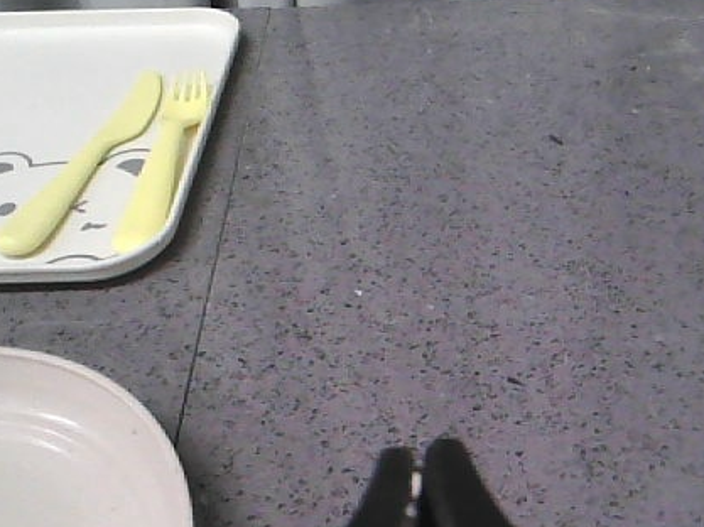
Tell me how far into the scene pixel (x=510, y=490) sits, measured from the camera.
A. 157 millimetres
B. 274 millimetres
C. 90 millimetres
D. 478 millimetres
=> B. 274 millimetres
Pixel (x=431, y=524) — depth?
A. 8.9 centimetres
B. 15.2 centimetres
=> A. 8.9 centimetres
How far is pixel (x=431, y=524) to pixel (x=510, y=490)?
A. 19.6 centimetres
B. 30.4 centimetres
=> A. 19.6 centimetres
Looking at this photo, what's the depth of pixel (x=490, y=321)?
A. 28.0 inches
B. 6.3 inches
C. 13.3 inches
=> C. 13.3 inches
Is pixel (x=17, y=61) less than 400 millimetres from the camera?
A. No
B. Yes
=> A. No
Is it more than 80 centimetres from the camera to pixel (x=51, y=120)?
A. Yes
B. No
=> B. No
